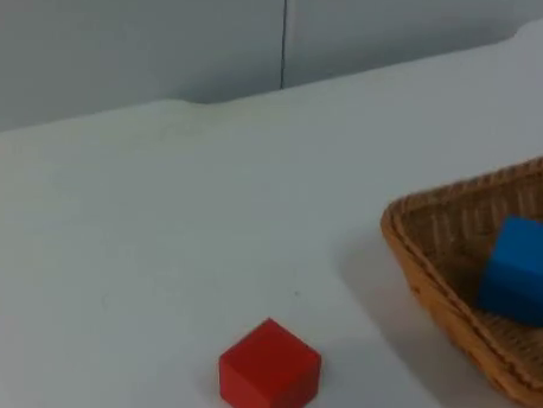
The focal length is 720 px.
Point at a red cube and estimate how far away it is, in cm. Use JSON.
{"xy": [270, 376], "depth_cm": 46.3}
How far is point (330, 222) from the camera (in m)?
0.630
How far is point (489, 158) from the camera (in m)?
0.675
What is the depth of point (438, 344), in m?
0.532
